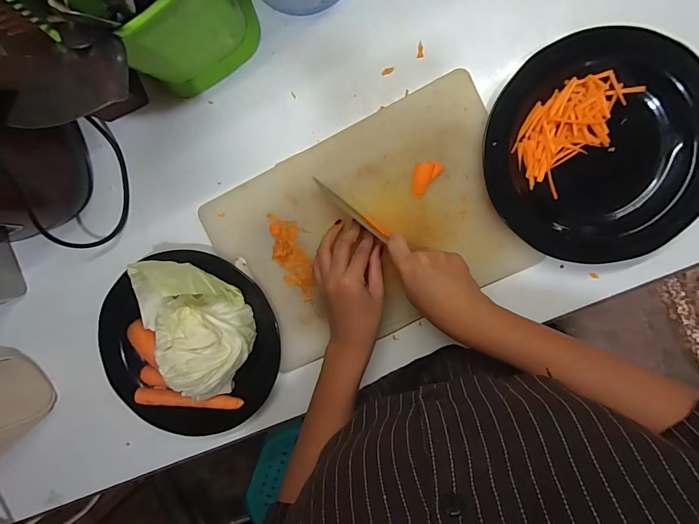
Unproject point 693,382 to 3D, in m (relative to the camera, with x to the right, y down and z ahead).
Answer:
(1.174, 0.411, 1.293)

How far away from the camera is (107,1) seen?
11.93 inches

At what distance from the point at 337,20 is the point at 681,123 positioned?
0.37 meters

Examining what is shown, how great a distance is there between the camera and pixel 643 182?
15.52 inches

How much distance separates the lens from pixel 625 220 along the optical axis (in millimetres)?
397

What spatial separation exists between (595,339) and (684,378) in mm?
311

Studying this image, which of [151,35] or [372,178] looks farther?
[372,178]

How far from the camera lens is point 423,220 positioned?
1.407 ft

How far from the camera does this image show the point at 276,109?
1.456 feet

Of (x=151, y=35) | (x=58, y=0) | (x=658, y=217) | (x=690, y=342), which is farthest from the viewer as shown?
(x=690, y=342)

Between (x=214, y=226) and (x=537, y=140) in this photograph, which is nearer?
(x=537, y=140)

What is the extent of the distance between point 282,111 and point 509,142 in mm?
257

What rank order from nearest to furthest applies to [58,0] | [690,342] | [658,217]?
1. [58,0]
2. [658,217]
3. [690,342]

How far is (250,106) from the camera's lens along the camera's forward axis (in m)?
0.45

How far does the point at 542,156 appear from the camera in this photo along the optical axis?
40.2cm

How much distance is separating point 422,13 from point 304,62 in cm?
14.0

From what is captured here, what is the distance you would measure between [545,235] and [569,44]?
190mm

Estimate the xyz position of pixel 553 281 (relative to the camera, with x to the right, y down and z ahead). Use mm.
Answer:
(234, 23, 434)

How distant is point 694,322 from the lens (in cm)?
124.4

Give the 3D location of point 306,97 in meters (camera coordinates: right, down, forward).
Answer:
(-0.050, -0.191, 0.439)

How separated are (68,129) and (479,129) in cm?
48.8

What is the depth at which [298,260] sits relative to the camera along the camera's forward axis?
454mm

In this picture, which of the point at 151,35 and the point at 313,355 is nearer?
the point at 151,35
